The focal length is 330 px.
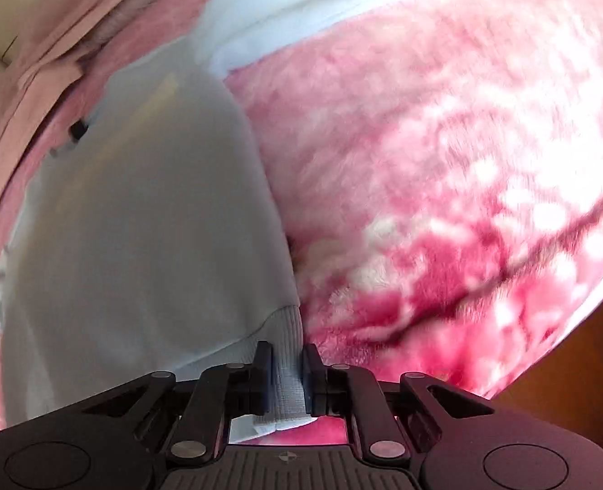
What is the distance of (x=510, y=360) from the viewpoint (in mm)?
165

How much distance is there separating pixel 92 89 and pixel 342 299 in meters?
0.66

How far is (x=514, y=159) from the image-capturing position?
181 mm

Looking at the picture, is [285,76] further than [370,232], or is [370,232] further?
[285,76]

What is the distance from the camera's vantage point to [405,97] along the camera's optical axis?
0.757 ft

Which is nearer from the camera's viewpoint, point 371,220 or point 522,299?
point 522,299

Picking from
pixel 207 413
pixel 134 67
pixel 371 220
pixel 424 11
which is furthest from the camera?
pixel 134 67

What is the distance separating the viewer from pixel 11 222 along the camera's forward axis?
1.735ft

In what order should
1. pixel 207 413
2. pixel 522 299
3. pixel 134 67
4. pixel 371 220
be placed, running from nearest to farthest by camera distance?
pixel 207 413
pixel 522 299
pixel 371 220
pixel 134 67

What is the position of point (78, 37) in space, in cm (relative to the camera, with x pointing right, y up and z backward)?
(-47.7, 47.4, -52.3)

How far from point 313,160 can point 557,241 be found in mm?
175

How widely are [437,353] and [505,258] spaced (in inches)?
2.60

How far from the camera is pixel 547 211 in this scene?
0.16 metres

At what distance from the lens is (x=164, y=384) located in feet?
0.26

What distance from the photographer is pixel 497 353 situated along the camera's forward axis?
0.542 feet

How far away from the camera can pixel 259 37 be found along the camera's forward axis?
312 millimetres

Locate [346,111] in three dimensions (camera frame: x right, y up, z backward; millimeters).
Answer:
(36, 104, -249)

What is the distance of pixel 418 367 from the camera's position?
0.17 m

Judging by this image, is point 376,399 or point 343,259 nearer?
point 376,399

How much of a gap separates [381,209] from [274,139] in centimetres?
11.2

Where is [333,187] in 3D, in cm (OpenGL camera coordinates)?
(2.1, 3.9, -22.6)

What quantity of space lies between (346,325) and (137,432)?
0.14 meters

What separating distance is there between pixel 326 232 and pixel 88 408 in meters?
0.17
